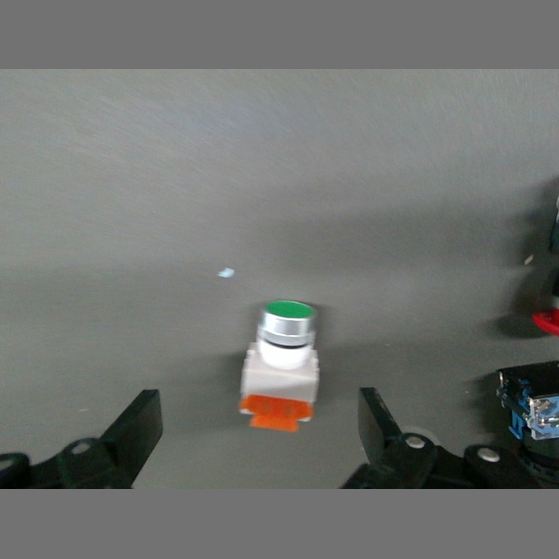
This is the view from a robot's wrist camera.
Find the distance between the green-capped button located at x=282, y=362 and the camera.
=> Roughly 0.171 meters from the viewpoint.
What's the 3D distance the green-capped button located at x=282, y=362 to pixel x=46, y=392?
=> 0.159 meters or so.
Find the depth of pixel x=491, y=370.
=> About 0.194 meters from the camera.
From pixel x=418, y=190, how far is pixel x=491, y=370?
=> roughly 0.114 meters
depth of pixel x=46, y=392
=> Around 0.214 meters.
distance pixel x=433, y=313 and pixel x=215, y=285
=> My estimate is 0.121 meters.
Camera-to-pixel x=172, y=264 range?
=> I'd estimate 0.185 meters.
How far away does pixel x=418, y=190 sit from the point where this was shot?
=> 0.167 meters.
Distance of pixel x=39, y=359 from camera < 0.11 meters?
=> no
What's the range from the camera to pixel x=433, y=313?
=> 0.186 meters.
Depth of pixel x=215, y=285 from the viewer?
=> About 0.187 meters.
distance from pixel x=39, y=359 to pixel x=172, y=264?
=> I'd say 0.109 meters.
